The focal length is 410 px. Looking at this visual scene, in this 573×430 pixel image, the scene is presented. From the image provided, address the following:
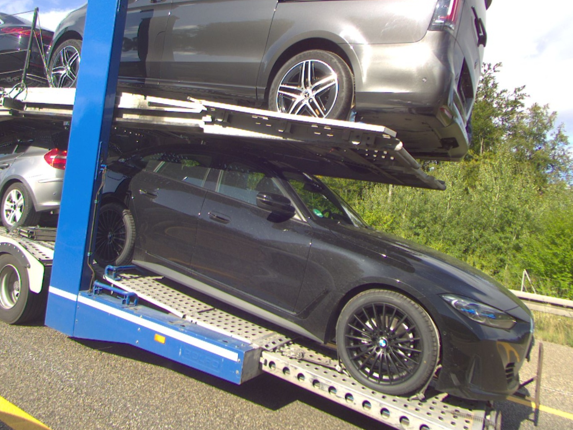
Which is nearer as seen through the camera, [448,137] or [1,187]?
[448,137]

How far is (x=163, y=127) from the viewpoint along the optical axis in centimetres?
368

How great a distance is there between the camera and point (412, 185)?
473 cm

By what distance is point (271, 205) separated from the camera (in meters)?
3.37

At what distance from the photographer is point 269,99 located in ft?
11.3

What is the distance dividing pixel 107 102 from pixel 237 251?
1.82 meters

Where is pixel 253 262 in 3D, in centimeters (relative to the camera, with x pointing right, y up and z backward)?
(-26, -36, -325)

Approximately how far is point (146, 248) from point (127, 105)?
1.26 metres

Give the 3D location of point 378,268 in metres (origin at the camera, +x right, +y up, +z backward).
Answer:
(0.62, -0.35, -2.82)

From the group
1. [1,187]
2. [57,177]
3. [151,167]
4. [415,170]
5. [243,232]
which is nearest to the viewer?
[243,232]

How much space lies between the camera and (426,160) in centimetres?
295

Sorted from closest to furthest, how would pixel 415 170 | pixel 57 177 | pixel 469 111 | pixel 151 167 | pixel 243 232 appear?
pixel 469 111
pixel 243 232
pixel 415 170
pixel 151 167
pixel 57 177

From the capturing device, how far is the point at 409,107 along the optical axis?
2781 mm

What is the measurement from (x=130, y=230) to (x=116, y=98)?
3.90 feet

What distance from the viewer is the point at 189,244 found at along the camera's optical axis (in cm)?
355

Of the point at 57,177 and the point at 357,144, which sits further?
the point at 57,177

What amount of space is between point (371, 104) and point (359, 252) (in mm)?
992

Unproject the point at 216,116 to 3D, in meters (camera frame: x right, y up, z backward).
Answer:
(-0.57, 0.78, -3.36)

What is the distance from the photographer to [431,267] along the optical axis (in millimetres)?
2728

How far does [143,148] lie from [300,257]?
4599 mm

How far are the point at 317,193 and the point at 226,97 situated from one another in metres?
1.29

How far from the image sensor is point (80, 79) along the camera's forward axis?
14.9ft

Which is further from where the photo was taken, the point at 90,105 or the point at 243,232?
the point at 90,105
